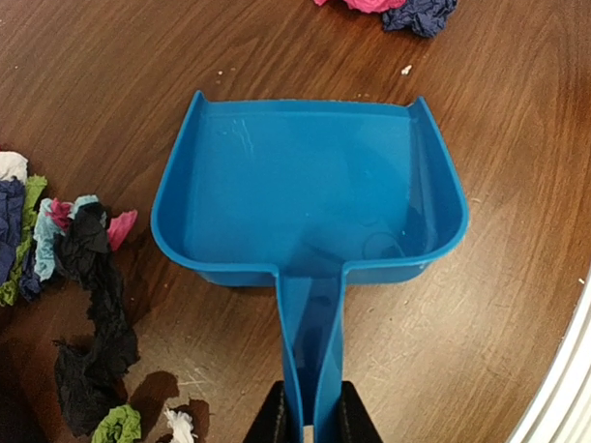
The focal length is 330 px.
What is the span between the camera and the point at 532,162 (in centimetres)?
16.9

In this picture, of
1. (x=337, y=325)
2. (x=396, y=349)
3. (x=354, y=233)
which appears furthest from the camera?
(x=396, y=349)

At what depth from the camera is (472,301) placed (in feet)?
0.521

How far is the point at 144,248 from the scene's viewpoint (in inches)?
6.48

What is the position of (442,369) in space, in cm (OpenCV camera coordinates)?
(8.1, 8.2, 15.4)

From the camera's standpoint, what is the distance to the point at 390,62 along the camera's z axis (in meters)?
0.177

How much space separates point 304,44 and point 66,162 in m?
0.167

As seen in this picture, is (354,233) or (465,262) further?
(465,262)

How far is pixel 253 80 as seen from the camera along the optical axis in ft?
0.578

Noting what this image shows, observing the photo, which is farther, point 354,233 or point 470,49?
point 470,49

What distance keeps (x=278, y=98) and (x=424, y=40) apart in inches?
4.19

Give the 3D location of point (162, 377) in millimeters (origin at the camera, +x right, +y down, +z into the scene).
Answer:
(-74, 86, 156)

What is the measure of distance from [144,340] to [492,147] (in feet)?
0.762

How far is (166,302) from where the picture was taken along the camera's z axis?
161 mm

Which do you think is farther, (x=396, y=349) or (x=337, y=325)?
(x=396, y=349)

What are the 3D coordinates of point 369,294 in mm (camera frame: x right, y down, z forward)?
(37, 37, 160)

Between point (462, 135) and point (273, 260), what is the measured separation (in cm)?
13.3

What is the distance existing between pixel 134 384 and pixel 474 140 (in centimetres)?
24.5

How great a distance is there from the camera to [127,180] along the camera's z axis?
170mm

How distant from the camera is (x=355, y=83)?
17.5 cm

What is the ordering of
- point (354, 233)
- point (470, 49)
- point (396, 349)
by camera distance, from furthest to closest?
point (470, 49)
point (396, 349)
point (354, 233)

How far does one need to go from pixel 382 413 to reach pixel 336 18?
0.239 meters

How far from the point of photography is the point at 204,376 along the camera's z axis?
15.6 cm
